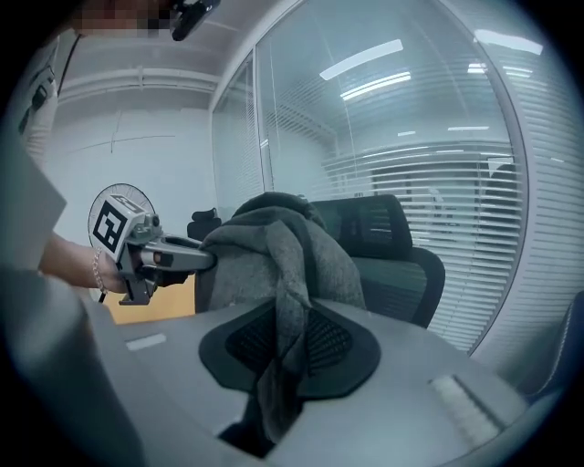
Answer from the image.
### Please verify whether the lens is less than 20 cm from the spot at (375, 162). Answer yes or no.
no

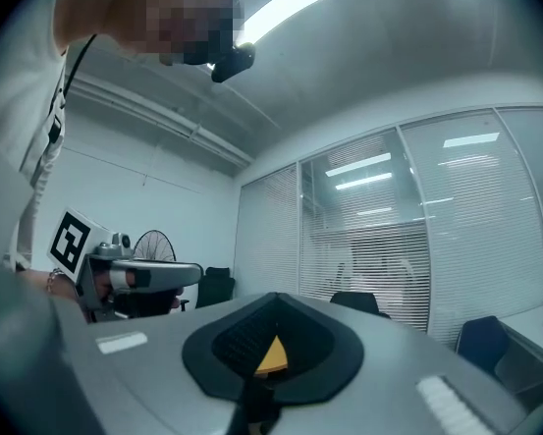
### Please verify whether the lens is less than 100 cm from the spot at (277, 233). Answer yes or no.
no

